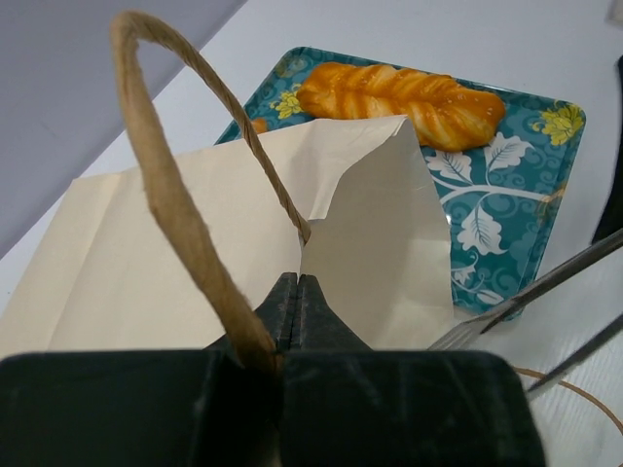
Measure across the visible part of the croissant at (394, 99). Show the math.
Physical span ≈ 21.8 cm
Edges: (308, 76), (495, 126)
Span in pixels = sqrt((495 - 308)^2 + (126 - 76)^2) = 194 px
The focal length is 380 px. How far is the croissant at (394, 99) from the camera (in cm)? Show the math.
Depth = focal length * physical span / span in pixels = 380 * 21.8 / 194 = 42.7 cm
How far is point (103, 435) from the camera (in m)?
0.030
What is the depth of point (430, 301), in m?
0.297
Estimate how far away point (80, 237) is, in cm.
30.5
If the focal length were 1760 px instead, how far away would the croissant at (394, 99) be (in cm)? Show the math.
Depth = focal length * physical span / span in pixels = 1760 * 21.8 / 194 = 197.8 cm
